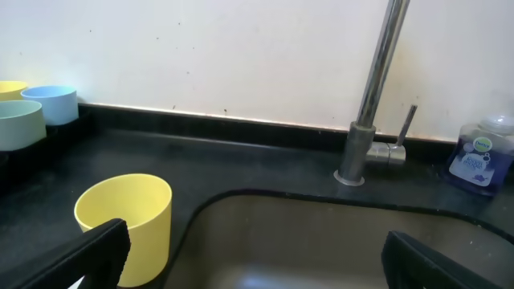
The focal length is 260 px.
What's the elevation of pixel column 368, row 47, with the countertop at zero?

about 18.5 cm

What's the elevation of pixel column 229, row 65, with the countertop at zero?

about 13.9 cm

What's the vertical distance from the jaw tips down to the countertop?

about 16.2 cm

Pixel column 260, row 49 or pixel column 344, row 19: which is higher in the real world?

pixel column 344, row 19

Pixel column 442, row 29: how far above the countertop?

about 21.9 cm

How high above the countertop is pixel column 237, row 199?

about 0.0 cm

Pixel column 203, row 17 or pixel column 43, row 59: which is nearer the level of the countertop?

pixel column 43, row 59

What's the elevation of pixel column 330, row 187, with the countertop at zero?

about 0.0 cm

